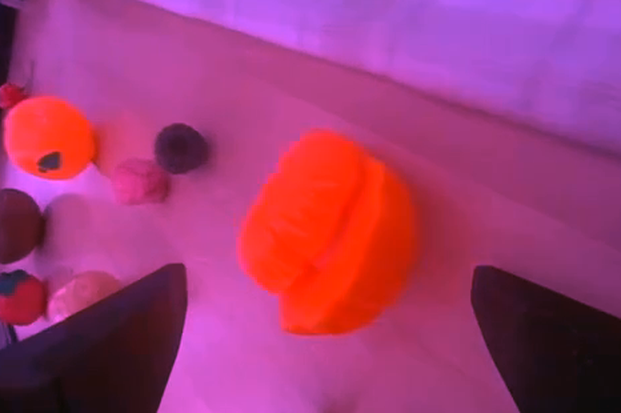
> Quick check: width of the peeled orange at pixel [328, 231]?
0.048 m
